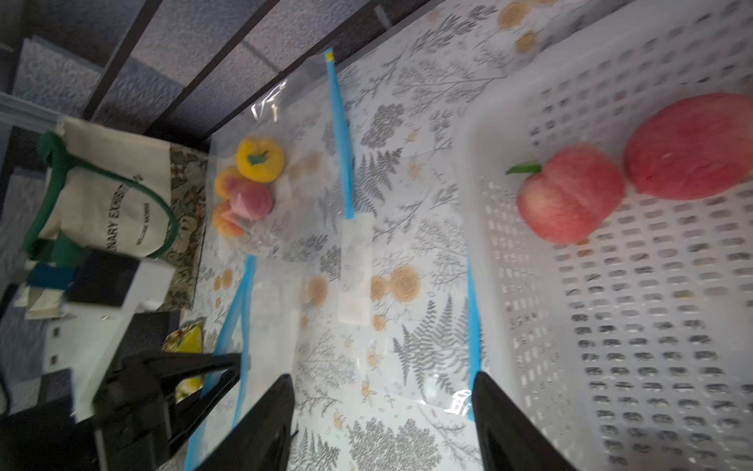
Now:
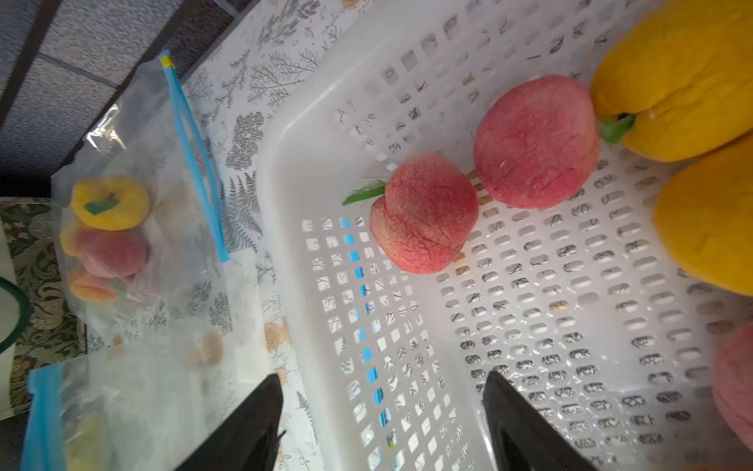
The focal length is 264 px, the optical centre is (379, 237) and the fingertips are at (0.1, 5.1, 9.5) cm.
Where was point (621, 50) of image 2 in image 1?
out of view
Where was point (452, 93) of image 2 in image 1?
[604, 105]
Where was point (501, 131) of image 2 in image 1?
[670, 129]
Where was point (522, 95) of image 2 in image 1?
[695, 103]
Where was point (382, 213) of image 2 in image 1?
[540, 184]
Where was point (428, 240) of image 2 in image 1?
[583, 207]
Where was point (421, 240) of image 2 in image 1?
[577, 207]
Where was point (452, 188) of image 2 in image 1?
[612, 170]
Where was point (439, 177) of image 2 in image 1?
[600, 161]
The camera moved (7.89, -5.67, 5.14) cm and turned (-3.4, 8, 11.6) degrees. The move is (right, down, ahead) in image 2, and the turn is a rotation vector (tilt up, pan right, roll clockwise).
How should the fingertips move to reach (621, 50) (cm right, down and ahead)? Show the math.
In image 1: out of view, so can't triangulate
Estimated depth ≈ 11.8 cm
Right of the camera ≈ 10.8 cm
Down from the camera ≈ -7.8 cm
From the fingertips = (right, down, depth) − fingertips = (10.8, -7.8, 11.8) − (0.1, 5.1, 9.5) = (10.7, -12.9, 2.3) cm
Between the fingers? no
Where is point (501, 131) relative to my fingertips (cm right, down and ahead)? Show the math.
In image 1: (670, 129)
Lens distortion: small
Without the rotation = (670, 129) rotated by (3.4, -8, -11.6) degrees = (581, 77)
Shift in x = 581 − 501 = 80 px
Pixels from centre = 581 − 379 = 202 px
Depth = (focal length × move right − pixels from centre × move ahead) ÷ shift = (264 × 7.89 − 202 × 5.14) ÷ 80 = (2082.96 − 1038.28) ÷ 80 = 1044.68 ÷ 80 = 13.1 cm
Right of the camera ≈ 6.0 cm
Down from the camera ≈ -4.9 cm
From the fingertips = (right, down, depth) − fingertips = (6.0, -4.9, 13.1) − (0.1, 5.1, 9.5) = (5.9, -10.0, 3.6) cm
Between the fingers? no
